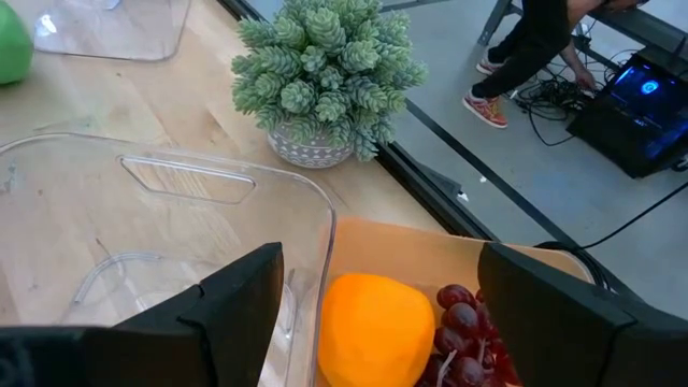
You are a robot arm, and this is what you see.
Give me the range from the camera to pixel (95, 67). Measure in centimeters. 36.4
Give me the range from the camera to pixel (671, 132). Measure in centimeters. 167.4
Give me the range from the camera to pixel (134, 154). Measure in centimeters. 19.3
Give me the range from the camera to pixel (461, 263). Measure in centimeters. 25.5
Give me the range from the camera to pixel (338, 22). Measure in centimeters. 23.7
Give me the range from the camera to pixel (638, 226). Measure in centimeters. 161.3
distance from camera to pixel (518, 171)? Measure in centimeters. 168.9
